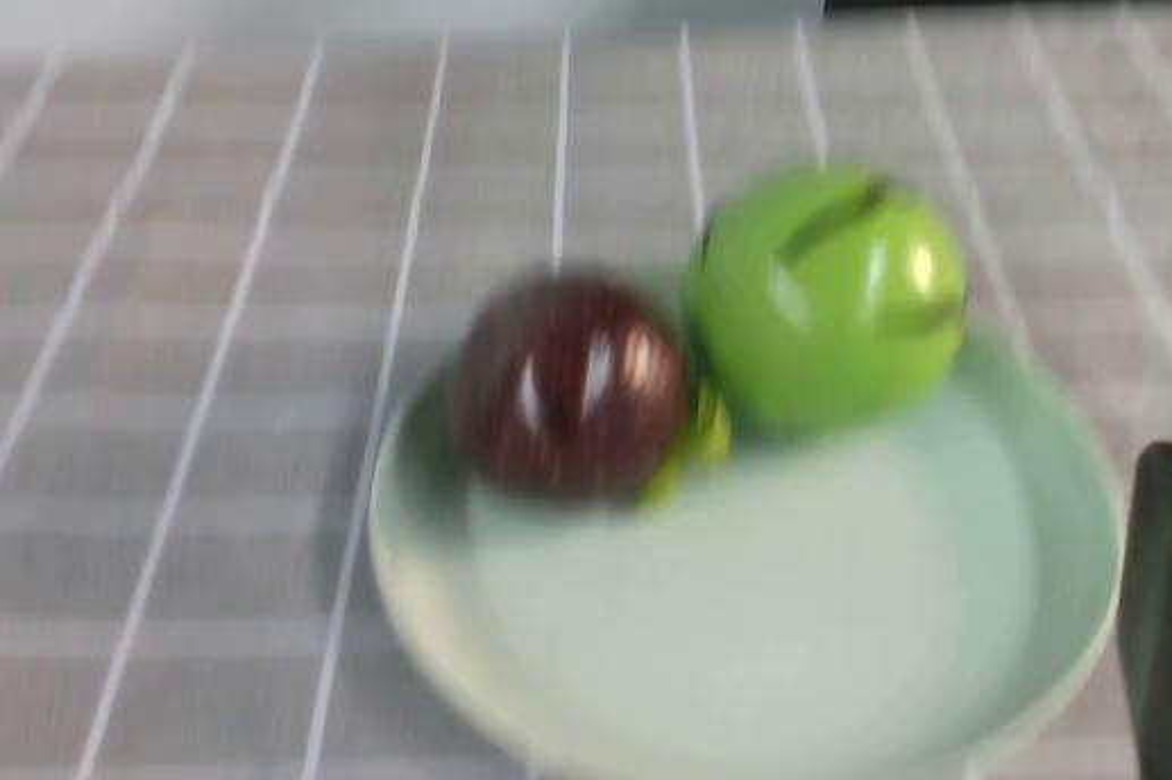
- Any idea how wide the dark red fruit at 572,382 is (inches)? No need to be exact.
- About 2in.
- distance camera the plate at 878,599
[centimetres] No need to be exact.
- About 35cm.
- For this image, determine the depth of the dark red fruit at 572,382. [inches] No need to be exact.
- About 13in.
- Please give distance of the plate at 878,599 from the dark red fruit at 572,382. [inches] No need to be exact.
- About 4in.
